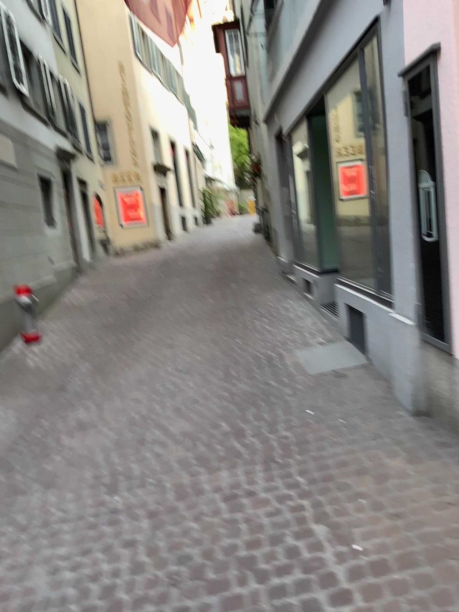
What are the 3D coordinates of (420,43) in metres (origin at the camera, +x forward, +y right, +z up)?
(2.60, 0.97, 1.33)

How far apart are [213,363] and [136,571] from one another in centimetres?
270

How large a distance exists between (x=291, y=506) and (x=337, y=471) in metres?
0.37

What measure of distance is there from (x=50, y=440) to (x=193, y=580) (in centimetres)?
213

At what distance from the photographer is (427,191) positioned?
2736mm

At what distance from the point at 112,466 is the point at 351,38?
348 centimetres

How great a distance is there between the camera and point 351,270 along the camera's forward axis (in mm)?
4930

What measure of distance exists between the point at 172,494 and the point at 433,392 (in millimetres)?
1633

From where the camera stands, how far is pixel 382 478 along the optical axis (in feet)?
8.53

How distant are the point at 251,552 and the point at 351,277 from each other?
3.19 meters

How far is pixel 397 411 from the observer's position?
3.29 metres

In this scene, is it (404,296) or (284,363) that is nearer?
(404,296)

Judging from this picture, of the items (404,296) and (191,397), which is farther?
(191,397)

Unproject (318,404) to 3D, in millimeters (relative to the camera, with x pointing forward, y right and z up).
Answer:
(3625, 624, -712)

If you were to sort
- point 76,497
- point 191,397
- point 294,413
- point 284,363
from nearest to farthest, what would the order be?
point 76,497, point 294,413, point 191,397, point 284,363

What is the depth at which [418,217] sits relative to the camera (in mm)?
2877

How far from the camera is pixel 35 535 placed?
9.04 feet

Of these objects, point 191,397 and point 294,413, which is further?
point 191,397

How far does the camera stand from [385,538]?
2182mm

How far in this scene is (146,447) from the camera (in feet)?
11.4

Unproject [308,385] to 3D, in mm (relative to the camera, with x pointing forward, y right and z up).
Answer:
(3996, 613, -634)

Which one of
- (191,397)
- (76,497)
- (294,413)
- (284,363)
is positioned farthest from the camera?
(284,363)

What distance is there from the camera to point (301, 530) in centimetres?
233
